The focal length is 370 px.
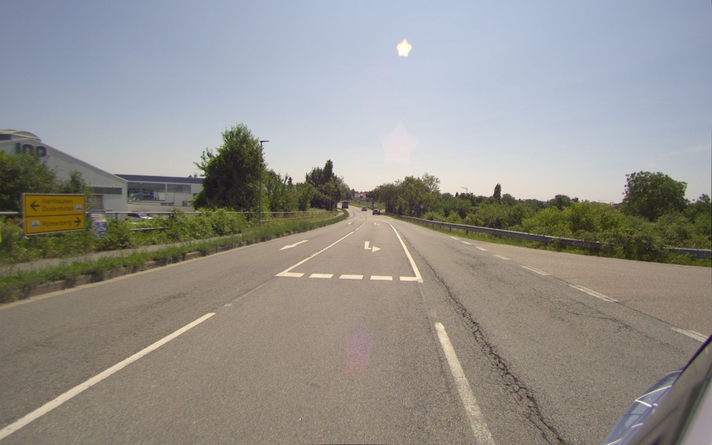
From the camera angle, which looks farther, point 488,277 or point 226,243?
point 226,243

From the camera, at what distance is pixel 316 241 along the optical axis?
17.7 m

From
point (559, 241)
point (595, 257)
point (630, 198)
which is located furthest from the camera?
point (630, 198)

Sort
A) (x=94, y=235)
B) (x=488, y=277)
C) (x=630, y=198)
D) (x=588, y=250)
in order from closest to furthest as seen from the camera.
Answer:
1. (x=488, y=277)
2. (x=94, y=235)
3. (x=588, y=250)
4. (x=630, y=198)

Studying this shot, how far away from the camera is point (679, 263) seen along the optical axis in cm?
1230

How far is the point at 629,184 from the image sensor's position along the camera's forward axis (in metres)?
70.3

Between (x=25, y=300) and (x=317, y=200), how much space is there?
72.8m

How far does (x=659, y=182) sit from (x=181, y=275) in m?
85.2

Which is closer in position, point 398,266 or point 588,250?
point 398,266

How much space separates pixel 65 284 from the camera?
22.6 ft

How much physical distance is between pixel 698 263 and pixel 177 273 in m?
16.1

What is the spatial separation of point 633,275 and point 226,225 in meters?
16.9

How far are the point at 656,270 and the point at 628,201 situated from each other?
75.1 metres

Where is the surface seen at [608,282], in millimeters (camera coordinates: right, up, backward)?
(5769, -1387, -8253)

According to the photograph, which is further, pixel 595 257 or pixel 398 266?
pixel 595 257

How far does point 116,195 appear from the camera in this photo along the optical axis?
55.6m

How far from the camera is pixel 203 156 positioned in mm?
25397

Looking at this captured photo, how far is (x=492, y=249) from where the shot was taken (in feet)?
51.1

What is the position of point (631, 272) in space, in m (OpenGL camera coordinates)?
(7.70, -1.42, -10.10)

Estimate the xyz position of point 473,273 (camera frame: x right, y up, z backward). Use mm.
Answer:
(3028, -1318, -9131)

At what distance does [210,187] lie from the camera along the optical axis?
26.3 m

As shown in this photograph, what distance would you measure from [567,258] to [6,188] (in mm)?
26900

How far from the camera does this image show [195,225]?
1650cm
